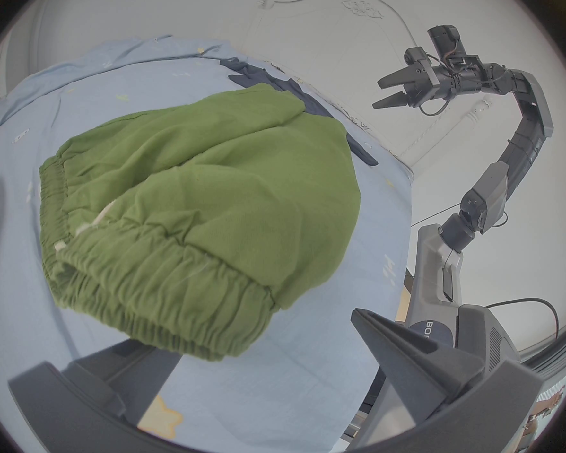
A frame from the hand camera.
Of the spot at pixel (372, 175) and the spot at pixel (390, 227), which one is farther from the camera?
spot at pixel (372, 175)

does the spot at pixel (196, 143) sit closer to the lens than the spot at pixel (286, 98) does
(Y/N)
Y

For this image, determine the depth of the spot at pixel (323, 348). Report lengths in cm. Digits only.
12.6

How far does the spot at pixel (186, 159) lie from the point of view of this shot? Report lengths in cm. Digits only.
13.0

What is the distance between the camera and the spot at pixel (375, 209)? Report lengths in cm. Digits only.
30.2

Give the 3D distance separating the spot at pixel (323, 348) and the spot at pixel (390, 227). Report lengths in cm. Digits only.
26.9

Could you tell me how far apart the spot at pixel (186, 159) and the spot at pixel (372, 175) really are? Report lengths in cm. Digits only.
42.6

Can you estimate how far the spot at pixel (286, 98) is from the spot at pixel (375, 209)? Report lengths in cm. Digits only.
31.0

